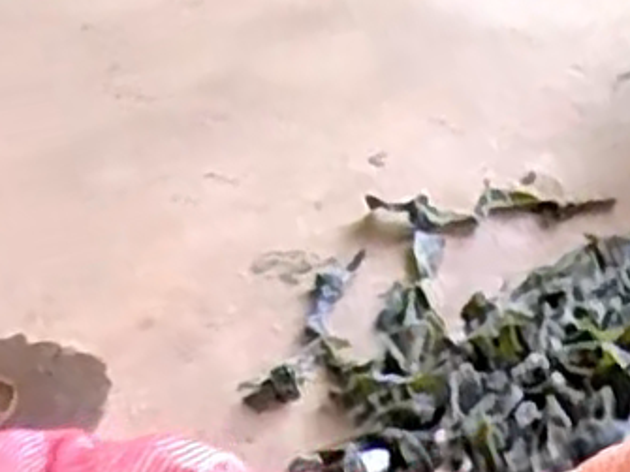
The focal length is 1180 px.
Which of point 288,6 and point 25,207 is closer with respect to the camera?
point 25,207

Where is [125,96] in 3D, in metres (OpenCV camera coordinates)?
(-0.186, -0.137, 1.170)

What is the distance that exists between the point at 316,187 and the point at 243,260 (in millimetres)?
114

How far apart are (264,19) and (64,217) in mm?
361

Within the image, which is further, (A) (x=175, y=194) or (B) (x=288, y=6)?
(B) (x=288, y=6)

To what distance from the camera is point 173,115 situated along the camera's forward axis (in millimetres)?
1175

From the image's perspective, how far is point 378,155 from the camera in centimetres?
108.0

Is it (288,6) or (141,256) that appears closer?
(141,256)

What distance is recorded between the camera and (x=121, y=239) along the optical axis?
1009 mm

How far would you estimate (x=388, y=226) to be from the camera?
3.226 feet

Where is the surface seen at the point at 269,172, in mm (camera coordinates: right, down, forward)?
(-41, -58, 1080)

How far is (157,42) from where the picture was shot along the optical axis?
1.301 metres

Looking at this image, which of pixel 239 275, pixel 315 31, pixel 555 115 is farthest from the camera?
pixel 315 31

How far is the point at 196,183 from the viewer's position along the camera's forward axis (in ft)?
3.415

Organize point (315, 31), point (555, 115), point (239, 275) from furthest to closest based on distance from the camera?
point (315, 31)
point (555, 115)
point (239, 275)

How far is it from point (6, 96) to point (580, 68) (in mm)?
574

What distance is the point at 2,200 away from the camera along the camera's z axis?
41.69 inches

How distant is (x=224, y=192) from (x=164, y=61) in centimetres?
30.9

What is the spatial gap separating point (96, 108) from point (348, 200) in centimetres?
28.5

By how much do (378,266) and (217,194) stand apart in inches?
6.62

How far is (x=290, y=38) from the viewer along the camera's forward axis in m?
1.236

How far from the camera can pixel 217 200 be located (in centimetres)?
103.5

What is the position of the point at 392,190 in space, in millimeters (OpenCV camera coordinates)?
(67, -39, 1020)
